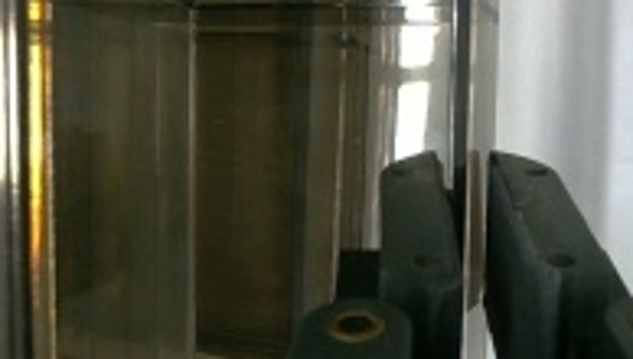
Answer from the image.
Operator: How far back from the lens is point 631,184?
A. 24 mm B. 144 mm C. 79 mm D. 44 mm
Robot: B
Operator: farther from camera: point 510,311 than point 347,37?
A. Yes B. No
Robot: B
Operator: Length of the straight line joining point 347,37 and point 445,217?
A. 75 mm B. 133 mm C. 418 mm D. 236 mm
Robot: A
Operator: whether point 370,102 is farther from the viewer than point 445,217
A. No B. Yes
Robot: B
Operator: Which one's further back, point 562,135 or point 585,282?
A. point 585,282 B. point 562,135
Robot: B
